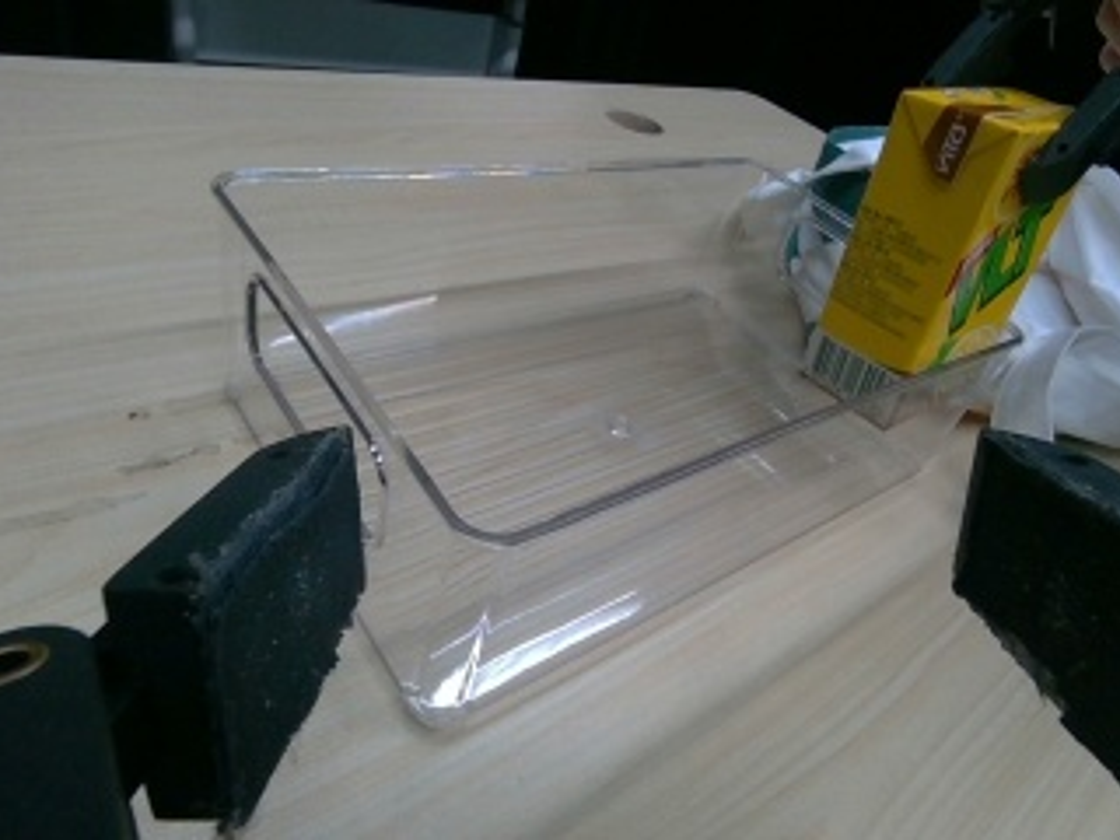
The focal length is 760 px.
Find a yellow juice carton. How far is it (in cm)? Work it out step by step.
Pixel: (946, 239)
Edges: (900, 374), (1005, 88)
Size in pixels = √((1005 - 900)² + (374 - 88)²) = 305 px
Actual size ≈ 9.5 cm
Distance from the camera = focal length × actual size / size in pixels = 760 × 9.5 / 305 = 23.7 cm
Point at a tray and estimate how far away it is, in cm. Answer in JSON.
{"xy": [526, 316], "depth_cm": 35.9}
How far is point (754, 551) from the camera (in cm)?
27.2
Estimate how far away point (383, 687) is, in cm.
20.4
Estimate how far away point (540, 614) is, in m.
0.205
